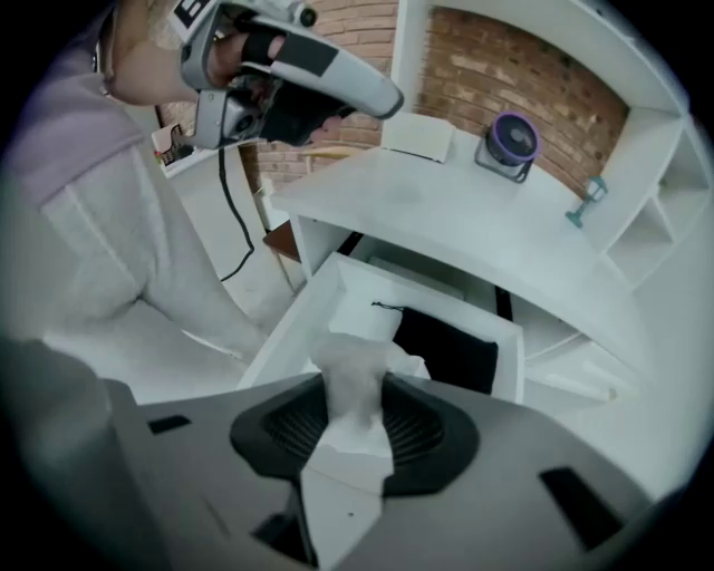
the open white drawer seen at x=291, y=319 z distance from camera	204mm
the crumpled white tissue seen at x=354, y=374 compared to the point at x=398, y=219, nearer	The crumpled white tissue seen at x=354, y=374
closer one (the point at x=376, y=180, the point at x=480, y=292)	The point at x=376, y=180
depth at the point at x=424, y=190	175mm
